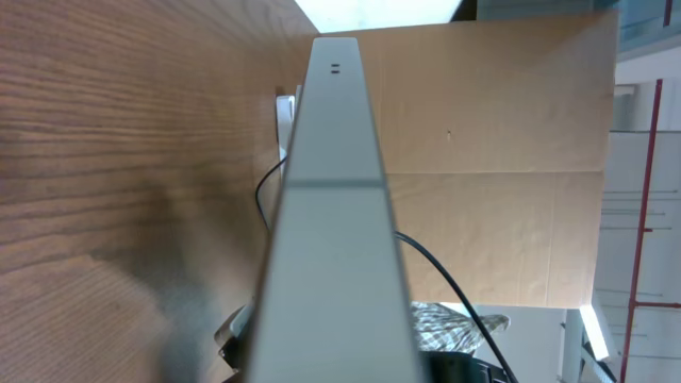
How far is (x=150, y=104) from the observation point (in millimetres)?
288

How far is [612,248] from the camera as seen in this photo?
292.4 centimetres

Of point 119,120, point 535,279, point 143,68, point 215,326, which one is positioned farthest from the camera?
point 535,279

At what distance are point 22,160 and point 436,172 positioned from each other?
92.6cm

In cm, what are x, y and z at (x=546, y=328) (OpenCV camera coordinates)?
(206.8, 138.7, 349.6)

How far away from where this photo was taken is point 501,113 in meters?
0.95

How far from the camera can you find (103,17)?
24.0 cm

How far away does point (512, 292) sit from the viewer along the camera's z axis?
1035 mm

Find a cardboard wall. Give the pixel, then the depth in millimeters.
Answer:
(511, 160), 963 millimeters

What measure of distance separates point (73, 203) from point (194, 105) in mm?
168

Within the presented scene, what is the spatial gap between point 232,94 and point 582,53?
0.91 m

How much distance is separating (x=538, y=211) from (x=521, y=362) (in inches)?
133.00

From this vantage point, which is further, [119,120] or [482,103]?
[482,103]

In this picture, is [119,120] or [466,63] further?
[466,63]

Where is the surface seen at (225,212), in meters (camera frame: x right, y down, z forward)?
(-0.144, 0.024, 0.419)

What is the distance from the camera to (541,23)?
892 mm

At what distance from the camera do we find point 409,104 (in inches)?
38.53

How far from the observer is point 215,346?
66 mm
